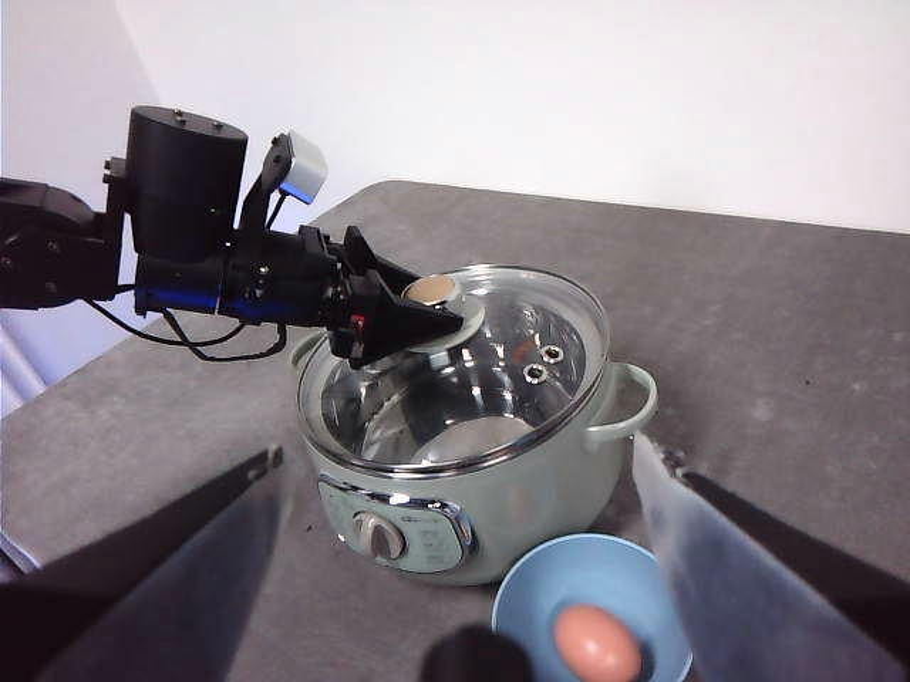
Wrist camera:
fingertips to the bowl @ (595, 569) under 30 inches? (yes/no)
Yes
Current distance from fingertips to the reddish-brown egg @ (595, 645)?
Approx. 12.2 inches
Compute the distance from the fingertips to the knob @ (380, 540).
Approx. 12.3 inches
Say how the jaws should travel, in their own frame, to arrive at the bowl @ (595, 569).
3.4 inches right / 8.9 inches down / 9.0 inches forward
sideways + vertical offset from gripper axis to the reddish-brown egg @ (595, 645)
3.1 inches right / 9.5 inches down
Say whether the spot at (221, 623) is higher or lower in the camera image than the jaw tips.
Lower
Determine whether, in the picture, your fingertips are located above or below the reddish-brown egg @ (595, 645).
Above
